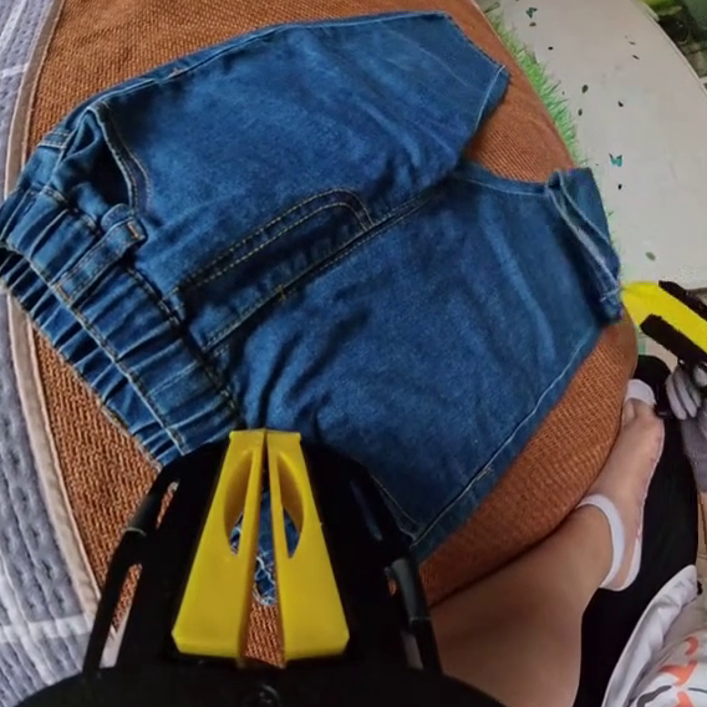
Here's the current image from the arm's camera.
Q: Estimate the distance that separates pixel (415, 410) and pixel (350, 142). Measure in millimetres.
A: About 196 millimetres apart.
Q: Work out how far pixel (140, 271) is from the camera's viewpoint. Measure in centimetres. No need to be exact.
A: 16 centimetres.
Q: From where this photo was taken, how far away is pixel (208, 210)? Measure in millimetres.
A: 178 millimetres or so.
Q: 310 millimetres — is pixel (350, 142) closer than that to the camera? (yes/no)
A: Yes
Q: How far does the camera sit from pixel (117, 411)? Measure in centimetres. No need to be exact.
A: Pixel (117, 411) sits about 16 centimetres away.
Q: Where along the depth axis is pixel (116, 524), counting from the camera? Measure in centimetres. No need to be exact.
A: Approximately 15 centimetres.
